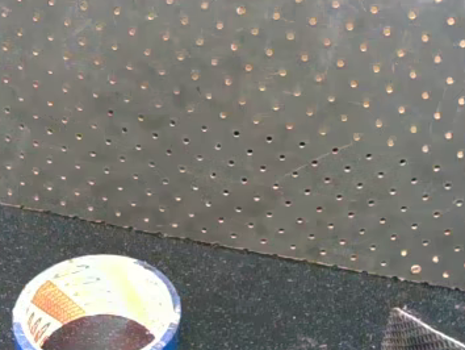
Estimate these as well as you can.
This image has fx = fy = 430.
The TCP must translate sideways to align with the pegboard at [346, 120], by 0.113 m to the right.
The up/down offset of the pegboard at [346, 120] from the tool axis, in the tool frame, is 0.036 m down.
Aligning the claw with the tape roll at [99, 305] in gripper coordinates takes 0.061 m to the left and 0.131 m down.
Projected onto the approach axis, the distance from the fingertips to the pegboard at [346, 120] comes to 0.233 m.
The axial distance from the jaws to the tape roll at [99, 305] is 0.137 m.
